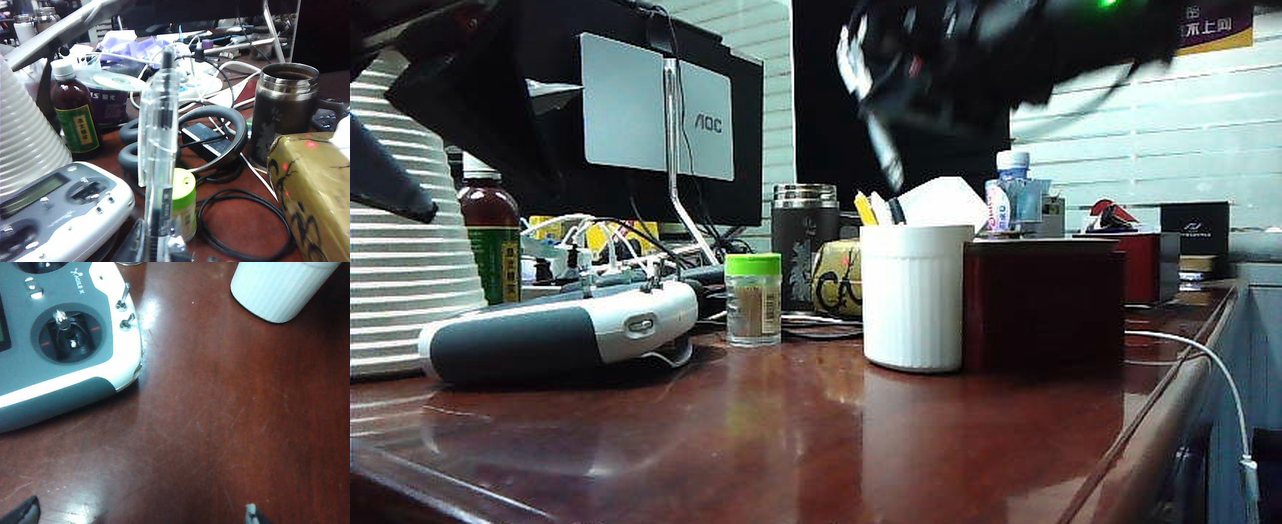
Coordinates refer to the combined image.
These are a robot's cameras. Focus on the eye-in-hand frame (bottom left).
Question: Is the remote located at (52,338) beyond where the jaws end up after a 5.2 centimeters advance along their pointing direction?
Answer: yes

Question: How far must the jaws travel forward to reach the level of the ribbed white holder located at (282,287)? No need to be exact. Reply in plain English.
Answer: The ribbed white holder located at (282,287) is 22 centimeters ahead.

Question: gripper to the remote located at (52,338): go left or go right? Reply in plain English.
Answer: From what I can see, left.

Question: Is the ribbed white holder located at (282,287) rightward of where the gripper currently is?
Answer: yes

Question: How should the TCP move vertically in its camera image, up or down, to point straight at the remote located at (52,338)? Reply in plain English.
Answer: Up.

